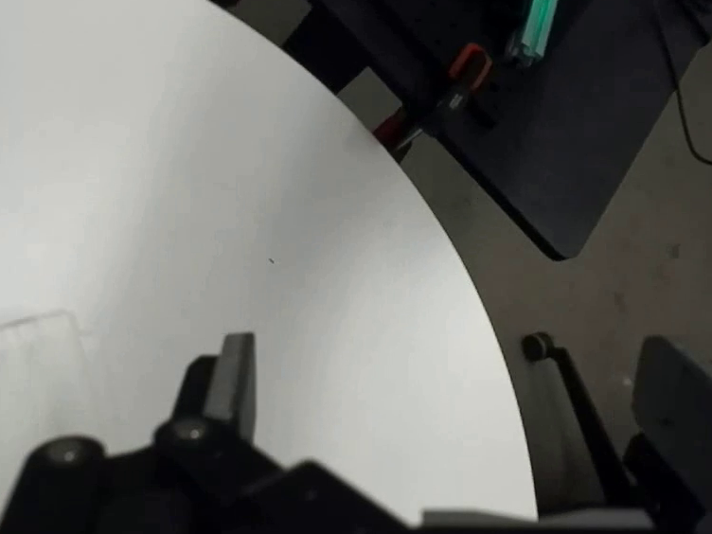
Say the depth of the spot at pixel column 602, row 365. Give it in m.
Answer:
It's 1.881 metres away.
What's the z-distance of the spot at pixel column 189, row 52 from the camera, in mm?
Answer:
About 520 millimetres from the camera.
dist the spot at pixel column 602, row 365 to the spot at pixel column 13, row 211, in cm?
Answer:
approx 171.4 centimetres
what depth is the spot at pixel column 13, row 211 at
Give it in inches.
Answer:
Roughly 17.2 inches from the viewpoint.
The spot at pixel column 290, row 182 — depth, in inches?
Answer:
Roughly 21.2 inches.
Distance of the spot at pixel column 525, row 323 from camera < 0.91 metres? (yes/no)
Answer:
no
